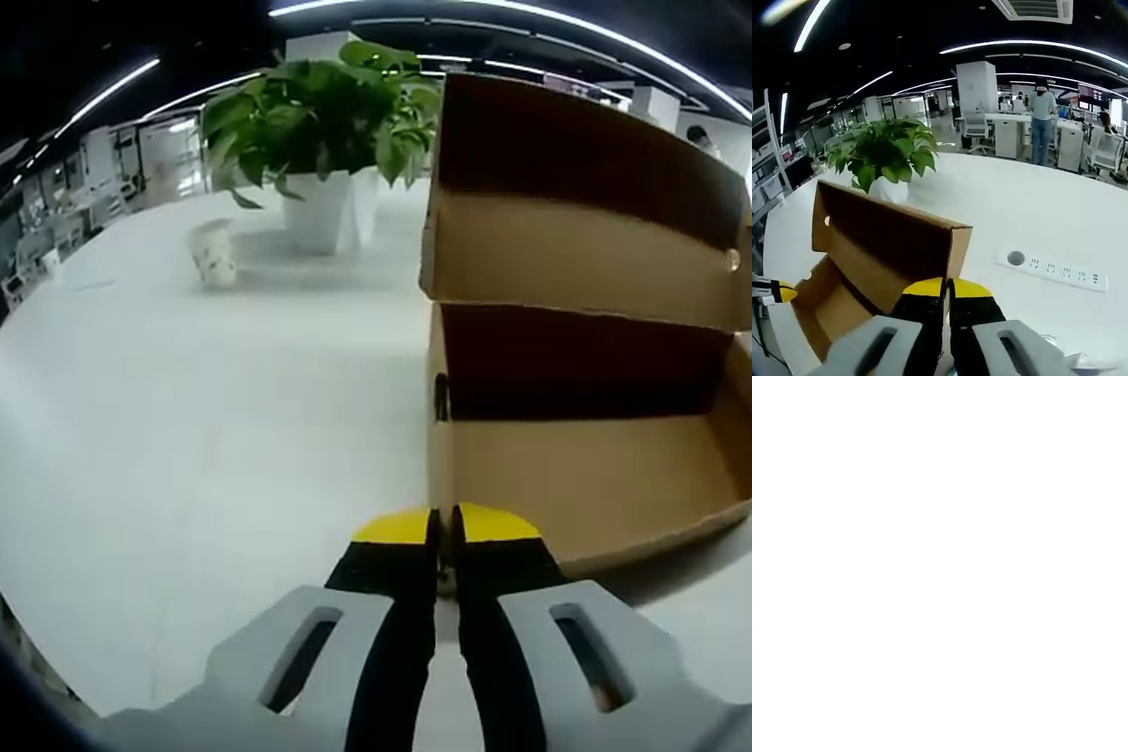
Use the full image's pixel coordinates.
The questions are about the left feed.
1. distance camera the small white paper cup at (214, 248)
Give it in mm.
roughly 383 mm
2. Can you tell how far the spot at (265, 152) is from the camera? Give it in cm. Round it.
roughly 33 cm
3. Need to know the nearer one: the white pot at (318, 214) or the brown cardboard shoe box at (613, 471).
the brown cardboard shoe box
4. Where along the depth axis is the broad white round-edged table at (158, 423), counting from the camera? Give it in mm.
roughly 259 mm
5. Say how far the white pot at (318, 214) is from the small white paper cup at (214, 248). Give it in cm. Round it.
roughly 15 cm
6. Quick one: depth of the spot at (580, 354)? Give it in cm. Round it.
roughly 20 cm
